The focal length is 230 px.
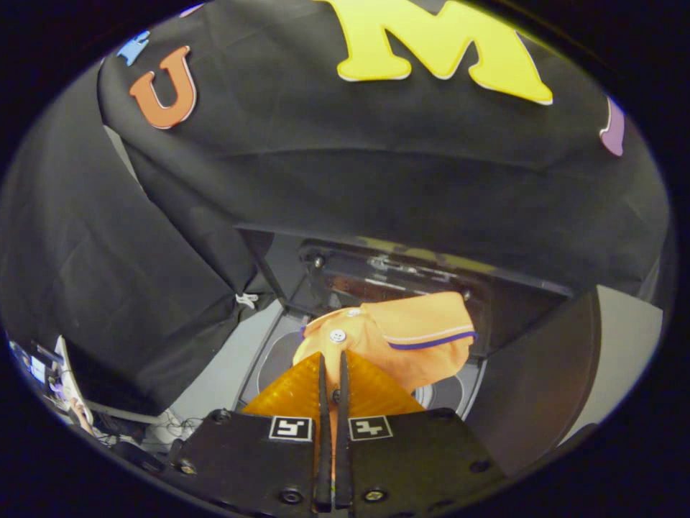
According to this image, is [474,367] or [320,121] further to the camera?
[320,121]

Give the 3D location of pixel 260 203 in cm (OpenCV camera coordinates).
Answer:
(-25.4, -19.2, 65.1)

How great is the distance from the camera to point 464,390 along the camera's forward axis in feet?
0.873

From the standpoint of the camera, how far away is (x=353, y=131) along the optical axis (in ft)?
1.254

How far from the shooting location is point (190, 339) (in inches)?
40.70

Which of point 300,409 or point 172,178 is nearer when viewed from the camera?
point 300,409

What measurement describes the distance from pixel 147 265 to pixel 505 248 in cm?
126.4

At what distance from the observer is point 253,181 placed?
0.570m

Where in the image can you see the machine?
(387, 277)

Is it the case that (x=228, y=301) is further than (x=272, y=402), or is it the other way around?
(x=228, y=301)

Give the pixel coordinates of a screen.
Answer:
(39, 370)

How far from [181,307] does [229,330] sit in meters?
0.377

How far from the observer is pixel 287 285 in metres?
0.337

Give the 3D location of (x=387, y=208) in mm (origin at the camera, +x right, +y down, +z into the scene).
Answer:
(103, -140, 550)

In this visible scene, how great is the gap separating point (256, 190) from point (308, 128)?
282mm

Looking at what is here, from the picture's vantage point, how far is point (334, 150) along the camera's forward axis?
1.422ft

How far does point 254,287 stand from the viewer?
3.809ft

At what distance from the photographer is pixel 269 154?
1.561 ft

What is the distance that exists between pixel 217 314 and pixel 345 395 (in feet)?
4.261
